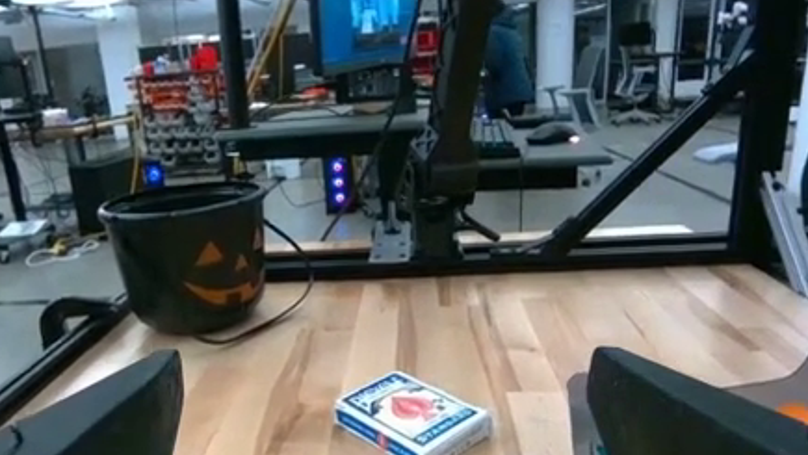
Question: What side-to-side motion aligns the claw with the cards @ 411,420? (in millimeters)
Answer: 42 millimeters to the right.

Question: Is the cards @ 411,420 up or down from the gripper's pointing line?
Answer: The gripper should go down.

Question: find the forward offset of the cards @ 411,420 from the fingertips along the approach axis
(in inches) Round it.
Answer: 10 inches along the approach axis.

